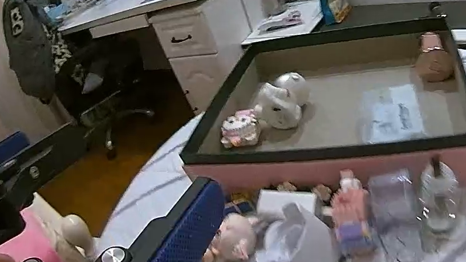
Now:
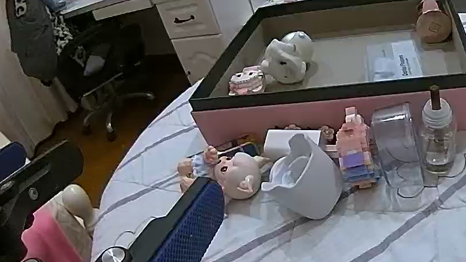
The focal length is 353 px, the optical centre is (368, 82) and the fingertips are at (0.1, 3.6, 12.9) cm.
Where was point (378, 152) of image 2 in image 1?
[375, 218]
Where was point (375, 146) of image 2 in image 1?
[372, 214]
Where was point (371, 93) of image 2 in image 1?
[368, 154]
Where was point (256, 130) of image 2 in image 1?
[250, 185]
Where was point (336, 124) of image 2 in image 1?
[332, 184]
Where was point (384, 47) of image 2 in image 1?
[382, 92]
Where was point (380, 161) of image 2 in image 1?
[378, 227]
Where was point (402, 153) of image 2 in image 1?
[400, 215]
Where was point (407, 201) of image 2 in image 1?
out of view
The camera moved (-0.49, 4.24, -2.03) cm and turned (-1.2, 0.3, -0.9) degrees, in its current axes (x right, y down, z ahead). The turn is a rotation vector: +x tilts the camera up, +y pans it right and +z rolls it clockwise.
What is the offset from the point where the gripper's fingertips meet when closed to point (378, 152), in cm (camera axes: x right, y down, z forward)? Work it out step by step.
Same point in image 1: (375, 218)
Lens distortion: too large to triangulate
Depth ≈ 26.8 cm
Right of the camera = (x − centre x) × depth ÷ focal length = (378 − 368) × 26.8 ÷ 353 = 0.8 cm
Down from the camera = (y − centre y) × depth ÷ focal length = (152 − 82) × 26.8 ÷ 353 = 5.3 cm
From the fingertips = (right, down, depth) − fingertips = (0.8, 5.3, 26.8) − (0.1, 3.6, 12.9) = (0.7, 1.7, 13.9) cm
Between the fingers? no
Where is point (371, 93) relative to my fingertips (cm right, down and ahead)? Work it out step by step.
Same point in image 1: (368, 154)
Lens distortion: small
Without the rotation = (368, 154) rotated by (1.2, -0.3, 0.9) degrees = (365, 146)
Disparity in y = 146 − 93 = 53 px
Pixels from centre = 146 − 82 = 64 px
Depth = (focal length × move down − pixels from centre × move ahead) ÷ disparity = (353 × 4.24 − 64 × (-2.03)) ÷ 53 = (1496.72 − (-129.92)) ÷ 53 = 1626.64 ÷ 53 = 30.7 cm
Right of the camera = (x − centre x) × depth ÷ focal length = (371 − 368) × 30.7 ÷ 353 = 0.3 cm
Down from the camera = (y − centre y) × depth ÷ focal length = (93 − 82) × 30.7 ÷ 353 = 1.0 cm
From the fingertips = (right, down, depth) − fingertips = (0.3, 1.0, 30.7) − (0.1, 3.6, 12.9) = (0.2, -2.6, 17.8) cm
Between the fingers? no
